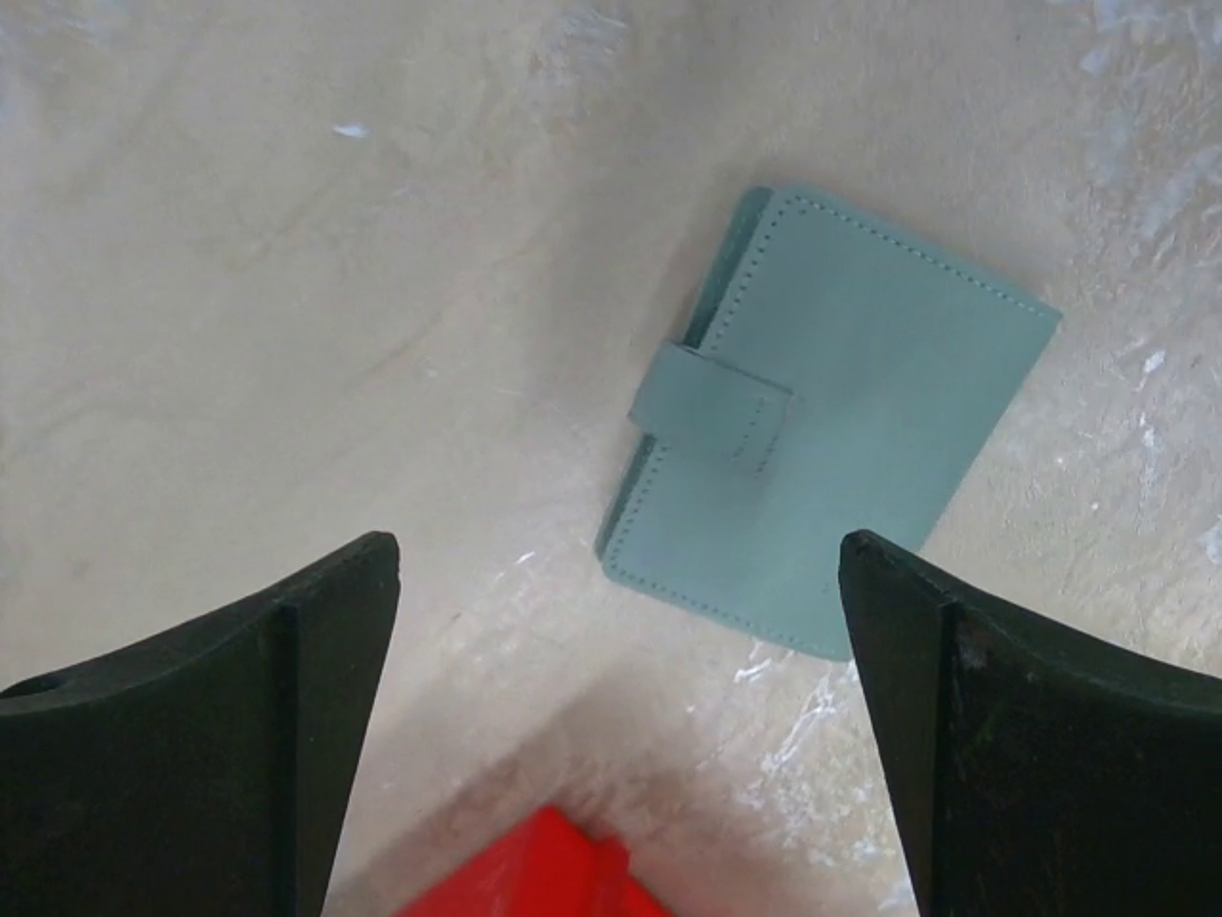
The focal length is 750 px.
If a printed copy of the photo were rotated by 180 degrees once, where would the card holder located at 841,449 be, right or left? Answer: Left
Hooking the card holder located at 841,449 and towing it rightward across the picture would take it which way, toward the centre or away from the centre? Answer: Away from the centre
